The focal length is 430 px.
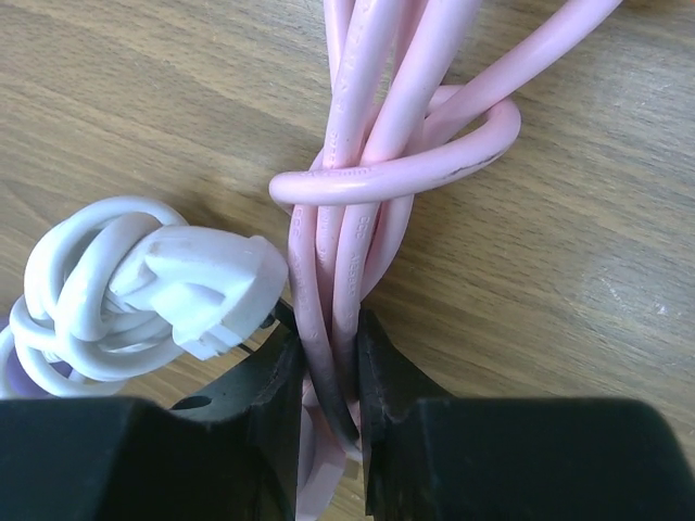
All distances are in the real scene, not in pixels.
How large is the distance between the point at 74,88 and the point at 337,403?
0.155 meters

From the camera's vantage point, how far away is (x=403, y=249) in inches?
5.61

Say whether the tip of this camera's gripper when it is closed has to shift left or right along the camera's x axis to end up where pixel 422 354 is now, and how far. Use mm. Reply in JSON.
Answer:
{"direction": "right", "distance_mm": 32}

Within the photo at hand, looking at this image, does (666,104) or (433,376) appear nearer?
(666,104)

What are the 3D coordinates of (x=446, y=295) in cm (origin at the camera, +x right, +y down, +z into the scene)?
(3.3, 1.1, 14.4)

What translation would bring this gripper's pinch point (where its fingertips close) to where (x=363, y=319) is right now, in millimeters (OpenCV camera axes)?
(9, -2, -19)

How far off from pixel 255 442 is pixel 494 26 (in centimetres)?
11.2

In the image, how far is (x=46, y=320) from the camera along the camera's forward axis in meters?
0.143

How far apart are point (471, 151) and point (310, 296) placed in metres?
0.053

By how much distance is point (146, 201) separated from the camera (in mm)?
139

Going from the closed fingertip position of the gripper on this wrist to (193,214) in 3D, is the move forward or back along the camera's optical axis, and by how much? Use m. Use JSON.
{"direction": "forward", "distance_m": 0.019}

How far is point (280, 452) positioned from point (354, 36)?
8.0 cm

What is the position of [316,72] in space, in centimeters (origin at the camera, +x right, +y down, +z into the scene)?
(-1.0, -5.8, 13.0)

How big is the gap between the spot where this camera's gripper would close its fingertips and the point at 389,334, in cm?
2.3

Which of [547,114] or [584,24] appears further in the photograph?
[547,114]

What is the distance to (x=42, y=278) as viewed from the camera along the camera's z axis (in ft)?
0.440

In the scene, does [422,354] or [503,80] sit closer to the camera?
[503,80]

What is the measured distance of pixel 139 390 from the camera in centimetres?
22.7

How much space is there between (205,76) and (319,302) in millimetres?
89

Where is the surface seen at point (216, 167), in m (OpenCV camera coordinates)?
(-0.048, -0.035, 0.156)

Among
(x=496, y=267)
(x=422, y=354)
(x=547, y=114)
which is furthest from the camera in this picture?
(x=422, y=354)

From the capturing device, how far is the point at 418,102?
3.30 inches

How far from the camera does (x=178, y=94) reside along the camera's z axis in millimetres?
150

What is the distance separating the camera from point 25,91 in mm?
174

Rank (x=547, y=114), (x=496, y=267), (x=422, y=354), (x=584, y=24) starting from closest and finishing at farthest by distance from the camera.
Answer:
(x=584, y=24), (x=547, y=114), (x=496, y=267), (x=422, y=354)

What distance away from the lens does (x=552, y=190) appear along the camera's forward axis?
0.120m

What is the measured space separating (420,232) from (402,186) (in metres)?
0.054
